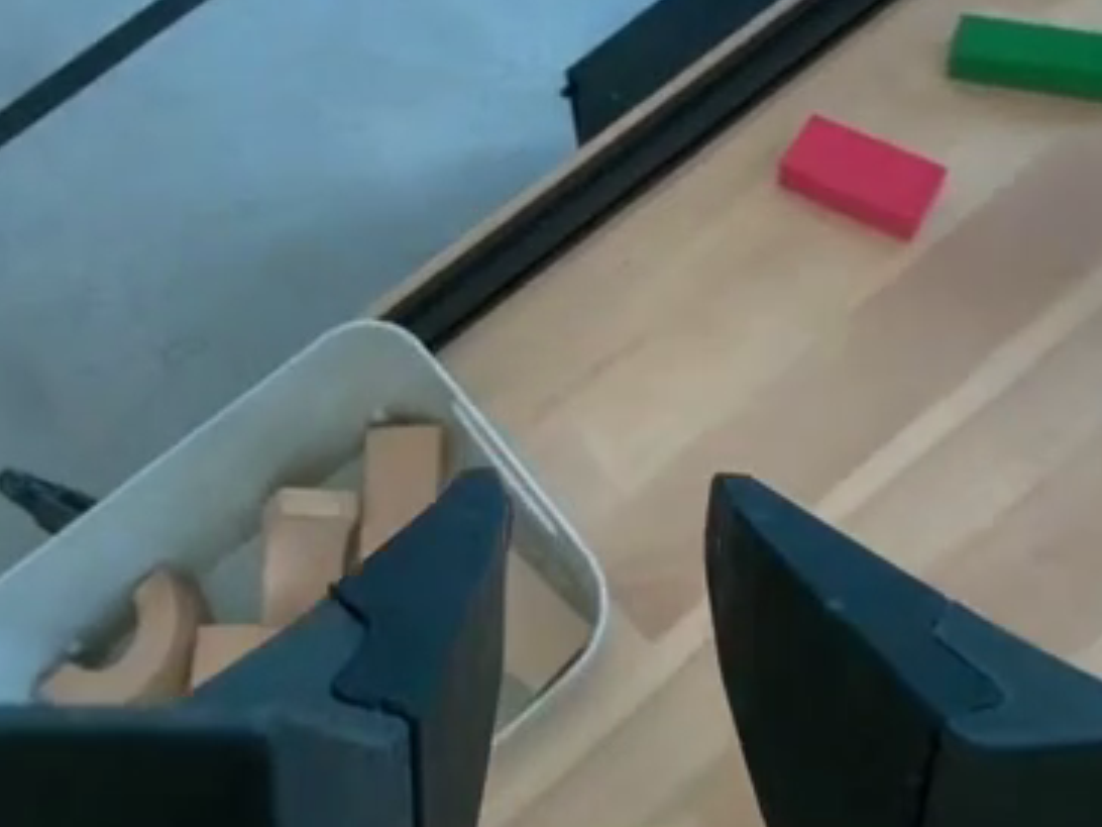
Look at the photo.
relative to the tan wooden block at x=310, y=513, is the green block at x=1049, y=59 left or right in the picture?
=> right
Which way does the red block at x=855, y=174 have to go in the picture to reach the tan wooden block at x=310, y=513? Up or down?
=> down
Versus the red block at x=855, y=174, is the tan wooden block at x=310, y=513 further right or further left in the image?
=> left
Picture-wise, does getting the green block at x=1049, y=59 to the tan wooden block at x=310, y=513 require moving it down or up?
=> down
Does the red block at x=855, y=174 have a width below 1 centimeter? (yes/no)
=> no
